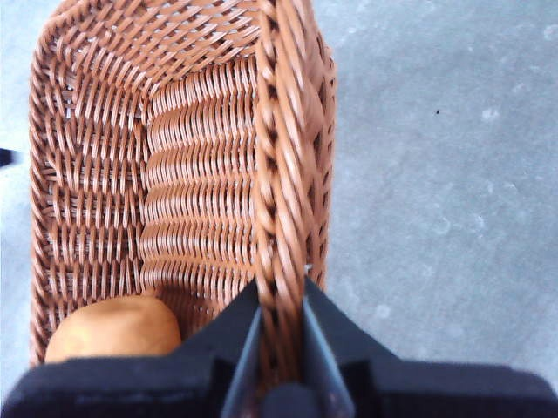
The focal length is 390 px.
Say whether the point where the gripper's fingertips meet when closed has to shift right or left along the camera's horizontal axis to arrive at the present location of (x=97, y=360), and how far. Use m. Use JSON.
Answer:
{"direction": "left", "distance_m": 0.028}

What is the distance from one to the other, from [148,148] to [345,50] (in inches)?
9.13

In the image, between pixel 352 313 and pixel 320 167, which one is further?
pixel 352 313

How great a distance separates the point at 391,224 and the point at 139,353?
22.9 cm

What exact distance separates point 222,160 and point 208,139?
0.058ft

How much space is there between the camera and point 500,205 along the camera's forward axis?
30.7 cm

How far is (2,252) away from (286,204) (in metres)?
0.513

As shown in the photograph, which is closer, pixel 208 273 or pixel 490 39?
pixel 208 273

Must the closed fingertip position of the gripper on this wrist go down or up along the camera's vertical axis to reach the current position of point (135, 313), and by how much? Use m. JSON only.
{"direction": "down", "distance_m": 0.023}

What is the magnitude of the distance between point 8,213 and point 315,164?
516mm

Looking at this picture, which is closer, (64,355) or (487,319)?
(64,355)

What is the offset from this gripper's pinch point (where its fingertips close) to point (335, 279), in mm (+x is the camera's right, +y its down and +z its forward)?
(42, 36, 203)

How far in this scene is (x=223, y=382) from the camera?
2.85 inches

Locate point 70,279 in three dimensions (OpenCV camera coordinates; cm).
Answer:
(-12.3, 4.1, 22.5)

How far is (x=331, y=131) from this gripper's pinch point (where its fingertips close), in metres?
0.063

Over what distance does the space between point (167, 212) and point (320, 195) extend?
118 millimetres

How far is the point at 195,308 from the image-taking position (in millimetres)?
197

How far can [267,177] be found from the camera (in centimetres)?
10.7

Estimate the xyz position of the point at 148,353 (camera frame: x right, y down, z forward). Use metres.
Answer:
(-0.058, 0.062, 0.166)

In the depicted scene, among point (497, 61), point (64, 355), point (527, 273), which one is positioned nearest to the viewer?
point (64, 355)

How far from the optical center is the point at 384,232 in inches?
13.08

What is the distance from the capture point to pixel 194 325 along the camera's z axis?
0.638 ft

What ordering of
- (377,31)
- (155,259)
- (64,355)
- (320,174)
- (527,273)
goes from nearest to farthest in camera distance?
(320,174)
(64,355)
(155,259)
(527,273)
(377,31)

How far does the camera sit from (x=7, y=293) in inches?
18.18

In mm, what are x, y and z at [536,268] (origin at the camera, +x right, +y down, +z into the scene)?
(184, 45, 289)

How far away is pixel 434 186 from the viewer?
32.7 centimetres

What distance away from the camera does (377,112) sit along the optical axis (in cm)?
36.1
